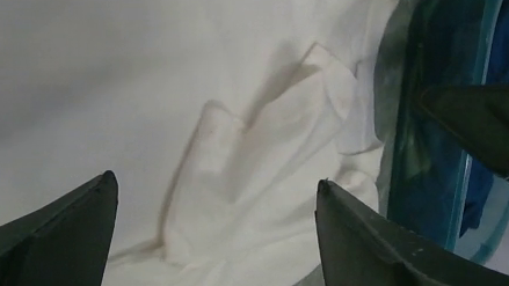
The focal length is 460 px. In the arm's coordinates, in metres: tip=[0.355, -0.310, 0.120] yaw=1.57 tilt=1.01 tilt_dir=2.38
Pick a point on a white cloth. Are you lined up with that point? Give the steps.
White cloth: at (81, 9)
Going straight down, the gripper lands at: (65, 137)
Offset right in the image ≈ 0.010 m
Offset up in the image ≈ 0.060 m
Image right, in the arm's axes = (cos(yaw), sin(yaw)) = (cos(1.57), sin(1.57)) = (0.001, 1.000)
Image up, in the arm's axes = (-sin(yaw), cos(yaw)) = (-1.000, 0.001)
Move = offset right · image right + offset up · image up = 0.010 · (0.001, 1.000) + 0.060 · (-1.000, 0.001) = (-0.060, 0.010) m
New position = tip + move = (0.355, -0.310) + (-0.060, 0.010) = (0.295, -0.300) m
Distance to move = √((-0.060)² + 0.010²) = 0.061 m
Lined up (within 0.02 m)? 0.061 ≥ 0.02, so no
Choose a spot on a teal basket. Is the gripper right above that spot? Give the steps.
Teal basket: at (452, 23)
Going straight down, the gripper lands at: (65, 137)
Offset right in the image ≈ 0.369 m
Offset up in the image ≈ 0.060 m
Image right, in the arm's axes = (cos(yaw), sin(yaw)) = (cos(1.57), sin(1.57)) = (0.001, 1.000)
Image up, in the arm's axes = (-sin(yaw), cos(yaw)) = (-1.000, 0.001)
Move = offset right · image right + offset up · image up = 0.369 · (0.001, 1.000) + 0.060 · (-1.000, 0.001) = (-0.060, 0.369) m
New position = tip + move = (0.355, -0.310) + (-0.060, 0.369) = (0.295, 0.059) m
Distance to move = √((-0.060)² + 0.369²) = 0.374 m
Lined up (within 0.02 m)? 0.374 ≥ 0.02, so no
